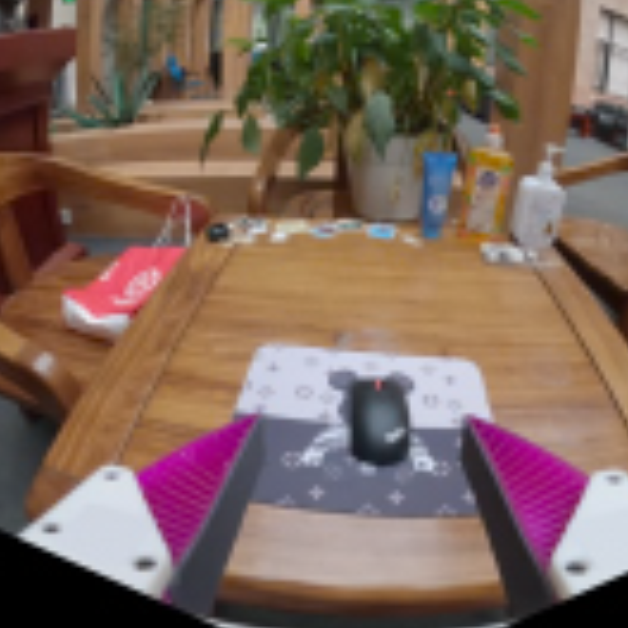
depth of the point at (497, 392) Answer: approximately 42.4 centimeters
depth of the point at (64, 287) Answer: approximately 92.3 centimeters
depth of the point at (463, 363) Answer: approximately 46.3 centimeters
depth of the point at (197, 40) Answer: approximately 596.7 centimeters
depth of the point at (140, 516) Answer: approximately 9.0 centimeters
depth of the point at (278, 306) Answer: approximately 56.1 centimeters
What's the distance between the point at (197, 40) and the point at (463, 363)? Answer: approximately 765.6 centimeters
